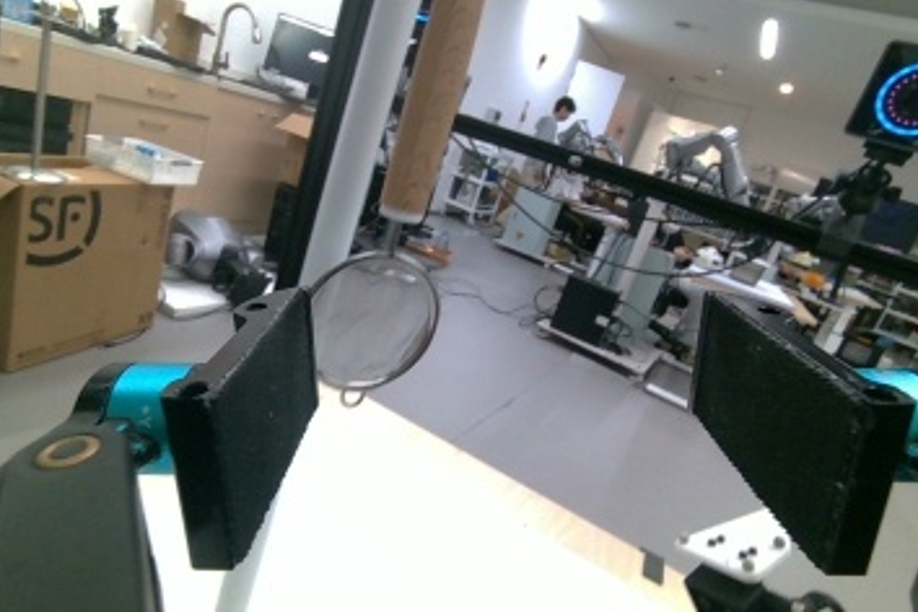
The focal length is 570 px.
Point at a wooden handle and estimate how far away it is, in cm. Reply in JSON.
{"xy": [434, 99], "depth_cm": 20.4}
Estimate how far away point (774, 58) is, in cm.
461.8
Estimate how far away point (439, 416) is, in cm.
202.5
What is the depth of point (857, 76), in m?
4.464
